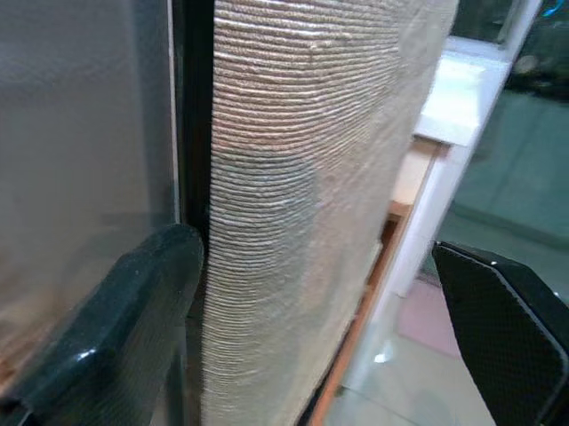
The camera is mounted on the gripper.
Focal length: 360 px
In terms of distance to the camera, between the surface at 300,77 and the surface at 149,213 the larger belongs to the surface at 149,213.
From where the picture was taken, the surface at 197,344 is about 127 mm away.
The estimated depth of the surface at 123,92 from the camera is 93 mm.
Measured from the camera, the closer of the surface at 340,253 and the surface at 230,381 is the surface at 230,381.
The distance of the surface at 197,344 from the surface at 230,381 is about 27 mm.
